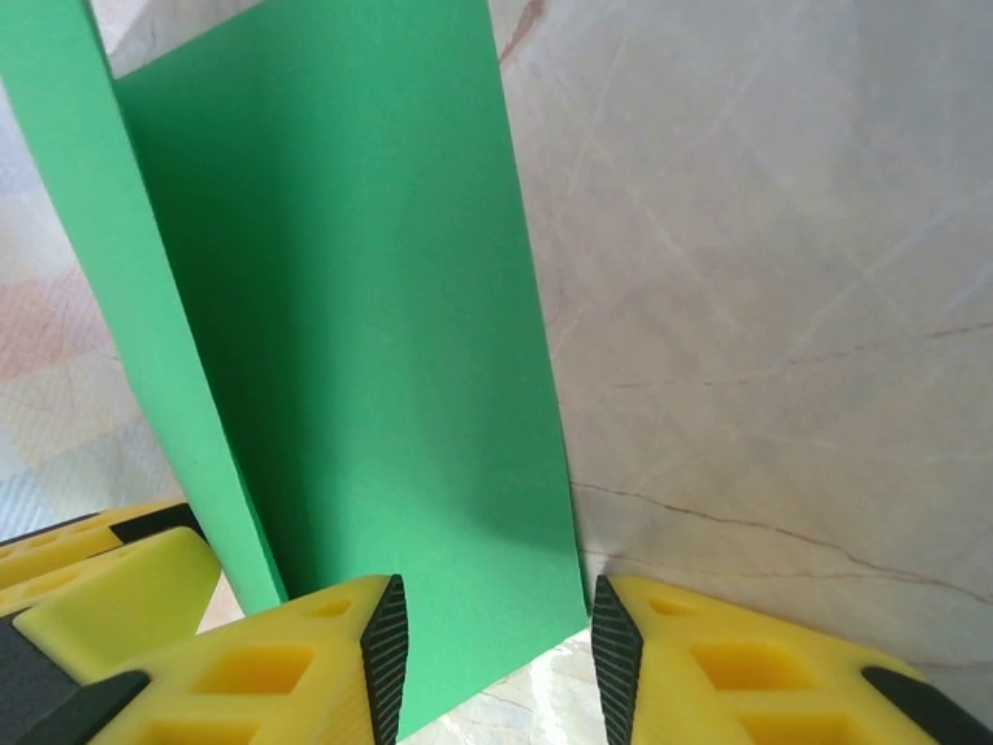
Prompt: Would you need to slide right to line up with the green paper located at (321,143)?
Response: No.

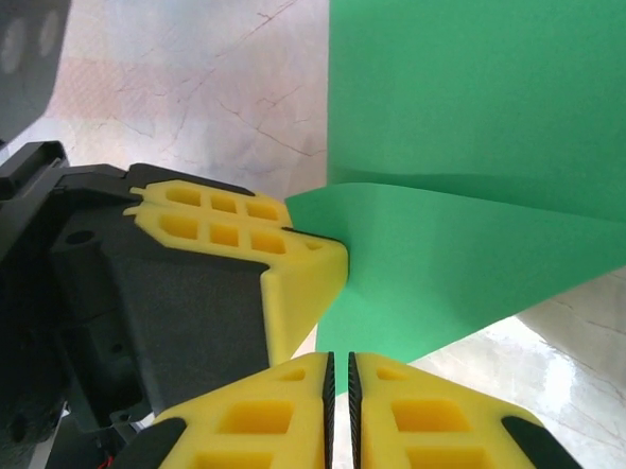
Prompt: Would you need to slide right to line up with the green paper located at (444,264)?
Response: Yes.

